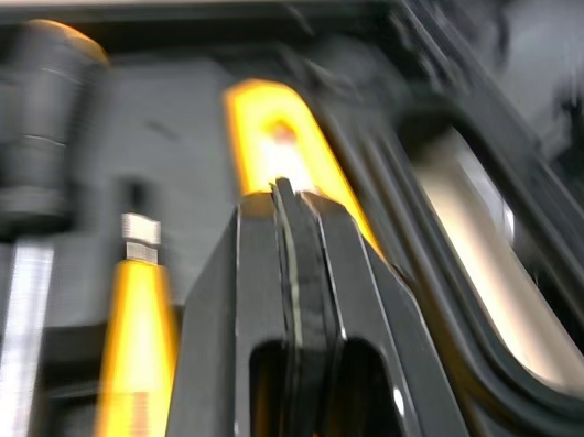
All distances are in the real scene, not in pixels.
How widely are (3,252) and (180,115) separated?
7.2cm

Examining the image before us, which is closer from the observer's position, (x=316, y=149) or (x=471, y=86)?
(x=316, y=149)

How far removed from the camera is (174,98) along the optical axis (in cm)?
15.7

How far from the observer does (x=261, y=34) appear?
177 mm

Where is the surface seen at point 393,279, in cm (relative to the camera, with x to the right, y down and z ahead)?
(1.6, 0.9, 6.8)

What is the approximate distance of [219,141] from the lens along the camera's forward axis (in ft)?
0.471

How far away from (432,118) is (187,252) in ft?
0.335

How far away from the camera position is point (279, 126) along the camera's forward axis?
13.6 cm

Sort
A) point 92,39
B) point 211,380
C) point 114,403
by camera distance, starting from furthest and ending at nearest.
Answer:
point 92,39 → point 114,403 → point 211,380

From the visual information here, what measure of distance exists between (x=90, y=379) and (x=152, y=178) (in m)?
0.058

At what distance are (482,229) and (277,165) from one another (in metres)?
0.075

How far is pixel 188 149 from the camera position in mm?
140

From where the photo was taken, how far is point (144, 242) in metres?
0.112

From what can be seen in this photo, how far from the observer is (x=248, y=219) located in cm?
7.4

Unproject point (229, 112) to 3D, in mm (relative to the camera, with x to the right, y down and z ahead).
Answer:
(-22, -37, 151)

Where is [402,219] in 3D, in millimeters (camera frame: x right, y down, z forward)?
(30, 0, 121)

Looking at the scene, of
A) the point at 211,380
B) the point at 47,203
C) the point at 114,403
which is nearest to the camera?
the point at 211,380

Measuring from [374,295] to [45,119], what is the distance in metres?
0.115

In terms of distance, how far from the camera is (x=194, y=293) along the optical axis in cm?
6.3

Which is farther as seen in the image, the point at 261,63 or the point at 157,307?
the point at 261,63

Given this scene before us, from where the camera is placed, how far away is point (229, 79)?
0.527 ft

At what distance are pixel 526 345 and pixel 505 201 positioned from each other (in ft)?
0.154
